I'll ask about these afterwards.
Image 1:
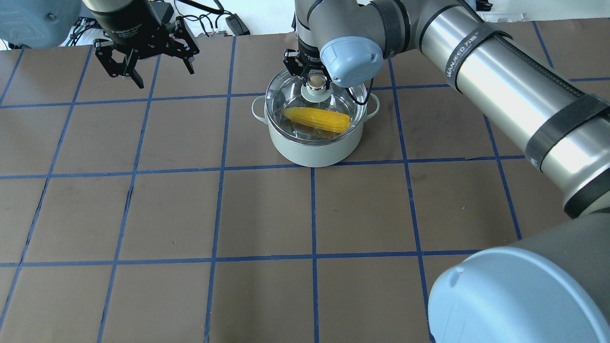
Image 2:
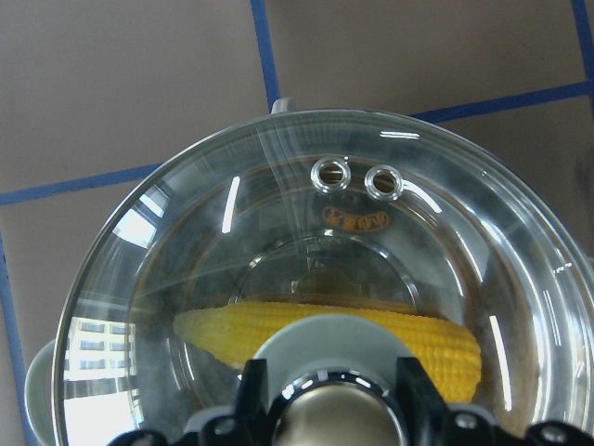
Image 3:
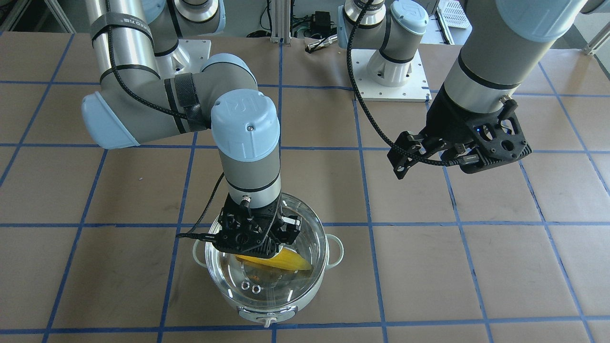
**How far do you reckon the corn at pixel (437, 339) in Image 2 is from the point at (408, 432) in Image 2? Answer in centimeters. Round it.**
11 cm

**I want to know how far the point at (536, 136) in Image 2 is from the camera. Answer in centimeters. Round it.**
32 cm

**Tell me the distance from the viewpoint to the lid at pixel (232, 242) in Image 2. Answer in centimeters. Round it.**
25 cm

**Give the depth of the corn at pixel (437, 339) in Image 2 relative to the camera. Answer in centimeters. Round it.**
24 cm

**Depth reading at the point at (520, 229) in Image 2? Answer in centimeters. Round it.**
19 cm

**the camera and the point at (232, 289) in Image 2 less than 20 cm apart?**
No

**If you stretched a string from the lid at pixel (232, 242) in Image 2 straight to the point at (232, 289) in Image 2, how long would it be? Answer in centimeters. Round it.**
3 cm

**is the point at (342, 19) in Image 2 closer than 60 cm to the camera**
Yes

